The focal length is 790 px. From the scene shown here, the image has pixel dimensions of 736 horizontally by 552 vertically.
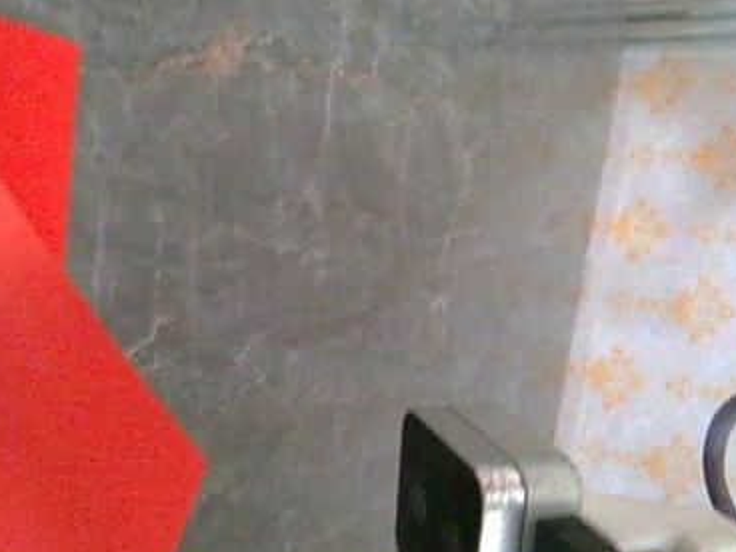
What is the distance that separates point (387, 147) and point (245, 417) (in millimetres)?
125

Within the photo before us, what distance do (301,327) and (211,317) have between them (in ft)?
0.175

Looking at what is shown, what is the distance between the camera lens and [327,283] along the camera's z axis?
0.279 meters

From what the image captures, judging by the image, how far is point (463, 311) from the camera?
1.391ft

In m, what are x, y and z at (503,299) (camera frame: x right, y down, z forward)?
(0.081, 0.015, 0.493)

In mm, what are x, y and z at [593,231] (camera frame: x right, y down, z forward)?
(201, -40, 745)

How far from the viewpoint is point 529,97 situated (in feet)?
1.593

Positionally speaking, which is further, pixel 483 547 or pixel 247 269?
pixel 247 269

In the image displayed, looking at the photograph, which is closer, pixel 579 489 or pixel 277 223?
pixel 579 489

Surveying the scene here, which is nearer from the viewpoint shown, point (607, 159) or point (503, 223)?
point (503, 223)

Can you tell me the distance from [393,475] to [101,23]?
0.252 m

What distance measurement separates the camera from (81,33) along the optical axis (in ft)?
0.533

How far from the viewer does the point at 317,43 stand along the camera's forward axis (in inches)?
9.98

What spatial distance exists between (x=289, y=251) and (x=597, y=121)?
50.4 centimetres

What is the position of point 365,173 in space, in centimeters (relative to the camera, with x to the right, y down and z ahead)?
(-0.2, -3.8, 29.6)

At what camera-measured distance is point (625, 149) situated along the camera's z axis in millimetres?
797

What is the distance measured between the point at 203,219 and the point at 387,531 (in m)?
0.209

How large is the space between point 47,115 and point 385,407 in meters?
0.219

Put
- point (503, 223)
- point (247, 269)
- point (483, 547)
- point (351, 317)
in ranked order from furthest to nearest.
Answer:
point (503, 223) > point (351, 317) > point (247, 269) > point (483, 547)

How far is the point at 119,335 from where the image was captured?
0.183 metres

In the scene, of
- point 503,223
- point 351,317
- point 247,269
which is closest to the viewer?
point 247,269

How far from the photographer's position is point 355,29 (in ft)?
0.904

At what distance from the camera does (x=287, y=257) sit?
0.251 m
